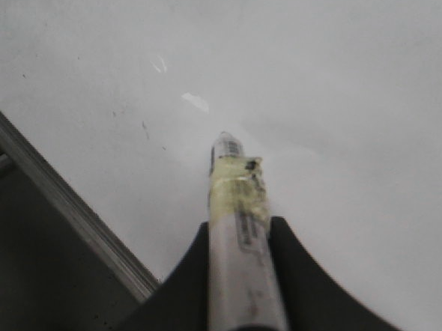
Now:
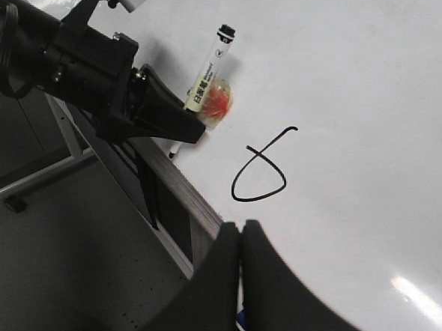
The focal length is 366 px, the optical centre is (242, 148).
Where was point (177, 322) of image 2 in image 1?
on the gripper
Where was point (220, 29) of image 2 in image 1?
moved
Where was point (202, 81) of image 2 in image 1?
moved
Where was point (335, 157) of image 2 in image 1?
[321, 187]
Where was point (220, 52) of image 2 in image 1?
moved
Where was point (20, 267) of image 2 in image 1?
out of view
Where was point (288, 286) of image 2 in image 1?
on the gripper
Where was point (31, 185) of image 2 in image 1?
out of view
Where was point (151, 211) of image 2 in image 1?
hidden
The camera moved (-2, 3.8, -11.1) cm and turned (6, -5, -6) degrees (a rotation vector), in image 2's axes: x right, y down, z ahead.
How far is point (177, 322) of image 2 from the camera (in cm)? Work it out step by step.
Same point in image 1: it moves with the camera, so can't triangulate
Depth: about 6.4 cm
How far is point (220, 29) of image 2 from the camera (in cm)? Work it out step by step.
Same point in image 1: it moved, so can't triangulate
Depth: about 31.7 cm
